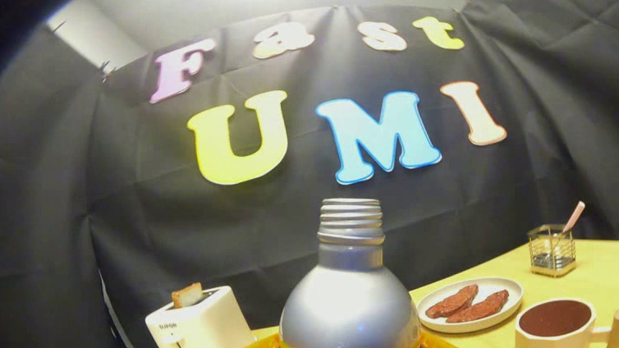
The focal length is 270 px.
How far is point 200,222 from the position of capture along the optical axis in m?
0.678

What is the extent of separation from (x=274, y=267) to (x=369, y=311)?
0.605 meters

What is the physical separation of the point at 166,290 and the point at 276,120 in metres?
0.634

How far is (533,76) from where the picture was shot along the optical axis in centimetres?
74.2

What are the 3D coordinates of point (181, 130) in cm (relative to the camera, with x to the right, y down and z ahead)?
(-40.2, -17.1, 77.1)

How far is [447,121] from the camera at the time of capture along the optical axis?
0.767 meters

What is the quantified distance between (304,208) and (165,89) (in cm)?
73.2

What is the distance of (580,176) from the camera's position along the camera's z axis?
1.867 feet

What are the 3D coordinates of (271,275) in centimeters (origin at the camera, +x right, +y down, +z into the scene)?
(-10.4, 28.8, 63.3)

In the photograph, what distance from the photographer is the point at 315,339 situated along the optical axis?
0.080 metres

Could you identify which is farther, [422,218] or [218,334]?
[422,218]

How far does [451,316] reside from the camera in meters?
0.329

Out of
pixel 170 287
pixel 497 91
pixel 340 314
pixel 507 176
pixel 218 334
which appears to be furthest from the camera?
pixel 497 91

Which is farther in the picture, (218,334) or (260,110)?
(260,110)

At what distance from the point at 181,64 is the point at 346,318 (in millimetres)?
1125

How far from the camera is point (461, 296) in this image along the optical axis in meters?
0.380

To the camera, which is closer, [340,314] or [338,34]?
[340,314]

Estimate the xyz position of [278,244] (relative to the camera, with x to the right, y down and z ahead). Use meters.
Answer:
(-0.081, 0.199, 0.657)

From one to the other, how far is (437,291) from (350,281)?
1.486 ft

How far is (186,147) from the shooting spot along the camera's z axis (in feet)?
2.457

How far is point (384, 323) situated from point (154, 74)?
3.884 feet

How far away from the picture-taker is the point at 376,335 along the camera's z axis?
0.251 feet

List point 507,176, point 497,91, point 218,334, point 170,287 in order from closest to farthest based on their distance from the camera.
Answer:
1. point 218,334
2. point 170,287
3. point 507,176
4. point 497,91
